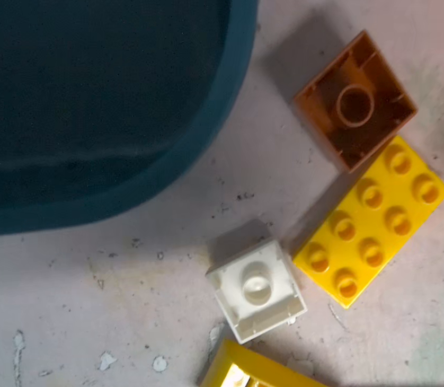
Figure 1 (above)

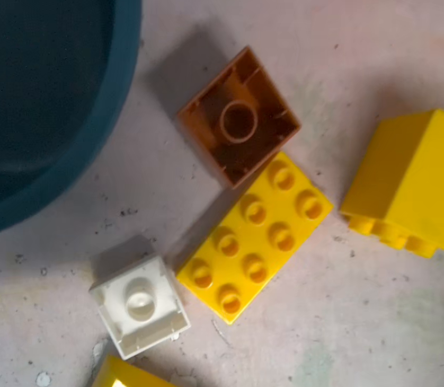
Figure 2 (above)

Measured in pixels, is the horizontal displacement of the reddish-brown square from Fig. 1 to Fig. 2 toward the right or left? left
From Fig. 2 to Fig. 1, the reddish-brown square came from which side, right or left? left
